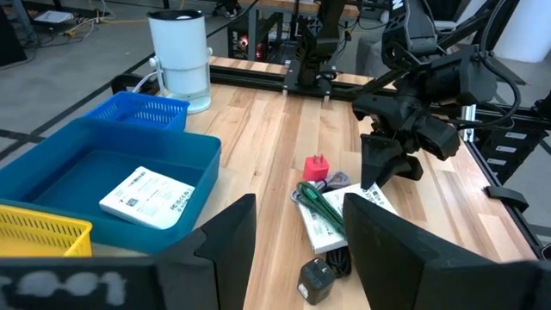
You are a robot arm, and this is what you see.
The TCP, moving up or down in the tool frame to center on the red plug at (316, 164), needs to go 11 centimeters down.
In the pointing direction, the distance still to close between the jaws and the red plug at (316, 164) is 32 centimeters.
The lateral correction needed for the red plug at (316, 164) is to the right.
